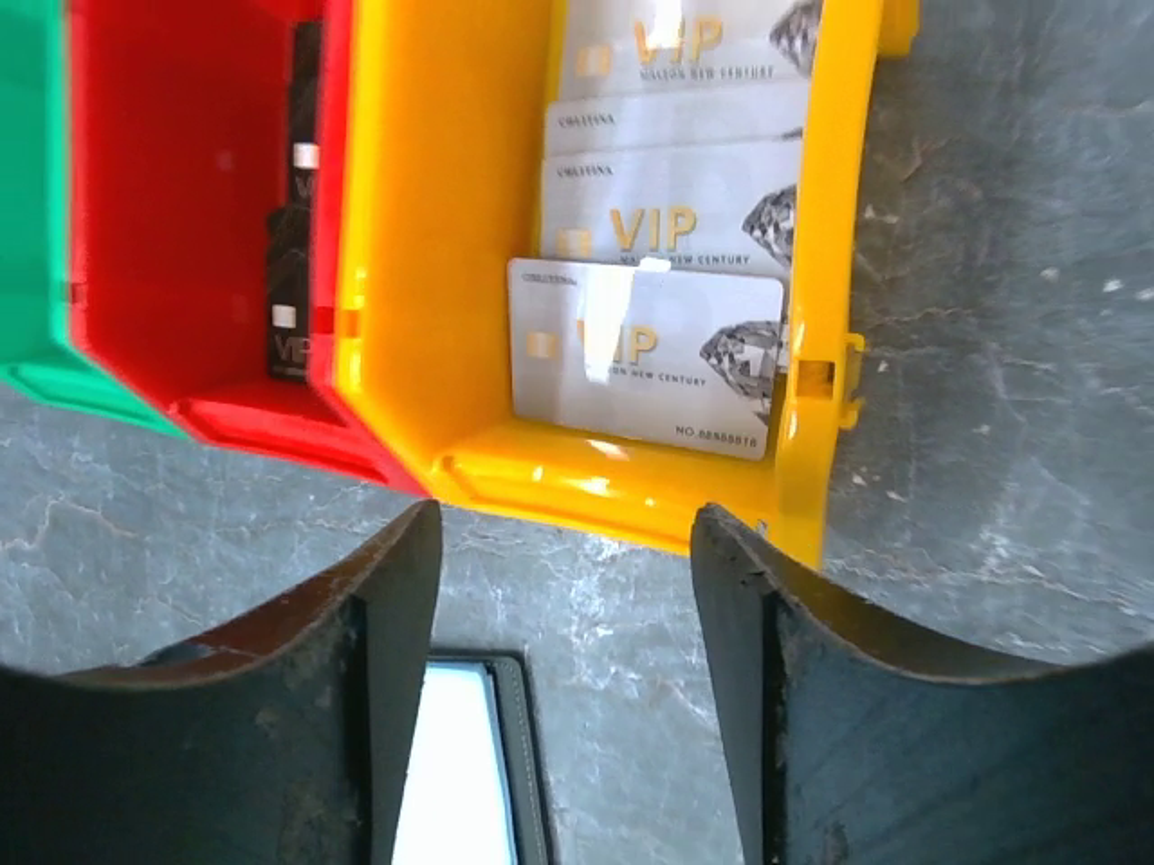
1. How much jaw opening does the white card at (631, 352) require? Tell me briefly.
About 5.1 cm across.
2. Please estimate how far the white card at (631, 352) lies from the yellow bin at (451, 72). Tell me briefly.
Looks like 9.2 cm.
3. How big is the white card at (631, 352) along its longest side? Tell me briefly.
8.3 cm end to end.
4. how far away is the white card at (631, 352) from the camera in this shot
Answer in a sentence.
The white card at (631, 352) sits about 21.6 cm away.
